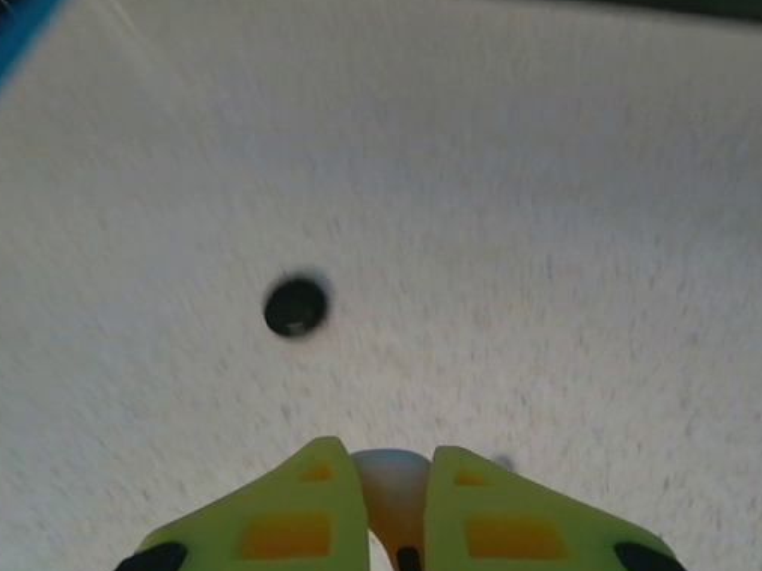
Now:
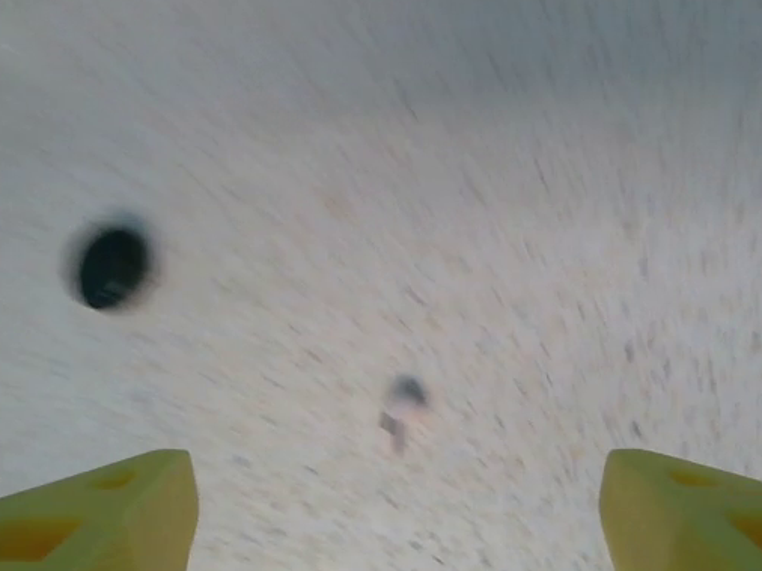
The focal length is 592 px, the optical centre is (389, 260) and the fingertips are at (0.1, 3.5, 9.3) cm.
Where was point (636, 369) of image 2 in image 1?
[668, 497]
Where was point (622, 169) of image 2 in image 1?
[686, 364]
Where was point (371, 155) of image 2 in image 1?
[514, 295]
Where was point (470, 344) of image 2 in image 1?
[556, 447]
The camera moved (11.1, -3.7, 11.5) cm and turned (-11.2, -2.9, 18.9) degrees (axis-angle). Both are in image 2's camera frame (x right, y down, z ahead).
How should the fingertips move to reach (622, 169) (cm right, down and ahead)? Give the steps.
Same point in image 1: (686, 364)
Lens distortion: small
Corrected for the turn = (686, 364) rotated by (11.2, 2.9, -18.9) degrees = (724, 141)
Shift in x = 724 - 622 = 102 px
Pixels from centre = 724 - 389 = 335 px
Depth = (focal length × move right - pixels from centre × move ahead) / shift = (592 × 11.1 - 335 × 11.5) / 102 = (6571.2 - 3852.5) / 102 = 2718.7 / 102 = 26.7 cm
Right of the camera = (x - centre x) × depth / focal length = (622 - 389) × 26.7 / 592 = 10.5 cm
Down from the camera = (y - centre y) × depth / focal length = (169 - 260) × 26.7 / 592 = -4.1 cm
From the fingertips = (right, down, depth) - fingertips = (10.5, -4.1, 26.7) - (0.1, 3.5, 9.3) = (10.4, -7.6, 17.4) cm
Would the fingertips close on that exact spot? no
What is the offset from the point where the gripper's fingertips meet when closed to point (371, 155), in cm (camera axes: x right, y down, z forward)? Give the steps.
Same point in image 1: (514, 295)
Lens distortion: small
Corrected for the turn = (514, 295) rotated by (11.2, 2.9, -18.9) degrees = (533, 132)
Shift in x = 533 - 371 = 162 px
Pixels from centre = 533 - 389 = 144 px
Depth = (focal length × move right - pixels from centre × move ahead) / shift = (592 × 11.1 - 144 × 11.5) / 162 = (6571.2 - 1656) / 162 = 4915.2 / 162 = 30.3 cm
Right of the camera = (x - centre x) × depth / focal length = (371 - 389) × 30.3 / 592 = -0.9 cm
Down from the camera = (y - centre y) × depth / focal length = (155 - 260) × 30.3 / 592 = -5.4 cm
From the fingertips = (right, down, depth) - fingertips = (-0.9, -5.4, 30.3) - (0.1, 3.5, 9.3) = (-1.0, -8.9, 21.0) cm
Would the fingertips close on that exact spot? no
